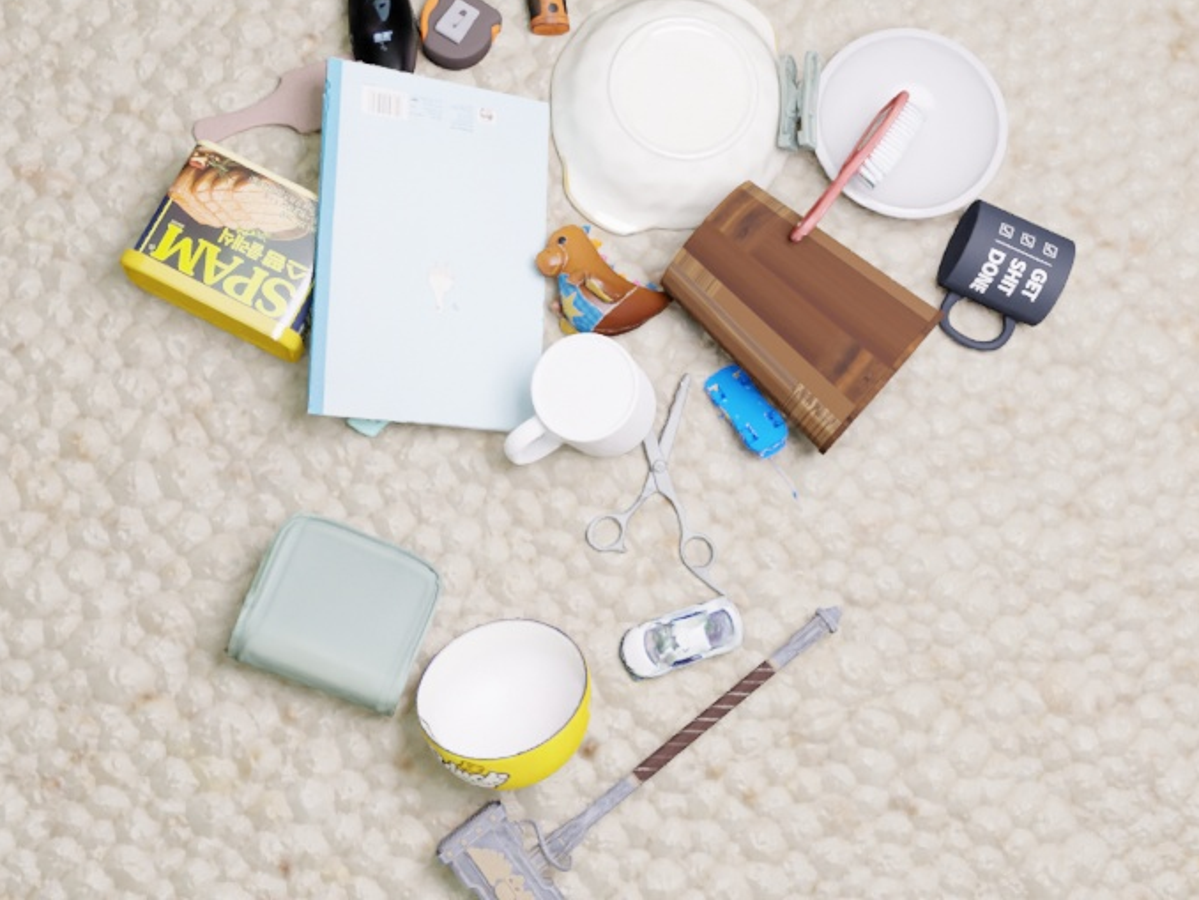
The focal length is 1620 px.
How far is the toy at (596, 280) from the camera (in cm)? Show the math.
Edges: (550, 235), (655, 316)
Real span ≈ 9.7 cm
Apparent span = √((655 − 550)² + (316 − 235)²) = 133 px
Depth = focal length × real span ÷ apparent span = 1620 × 9.7 ÷ 133 = 118.2 cm
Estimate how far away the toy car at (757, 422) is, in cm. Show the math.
Edges: (711, 374), (799, 495)
Real span ≈ 11.0 cm
Apparent span = √((799 − 711)² + (495 − 374)²) = 150 px
Depth = focal length × real span ÷ apparent span = 1620 × 11.0 ÷ 150 = 118.8 cm
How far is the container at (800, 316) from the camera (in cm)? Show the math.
Edges: (700, 224), (885, 386)
Real span ≈ 17.5 cm
Apparent span = √((885 − 700)² + (386 − 224)²) = 246 px
Depth = focal length × real span ÷ apparent span = 1620 × 17.5 ÷ 246 = 115.2 cm
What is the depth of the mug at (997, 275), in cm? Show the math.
Edges: (1027, 220), (967, 348)
Real span ≈ 10.5 cm
Apparent span = √((1027 − 967)² + (348 − 220)²) = 141 px
Depth = focal length × real span ÷ apparent span = 1620 × 10.5 ÷ 141 = 120.6 cm
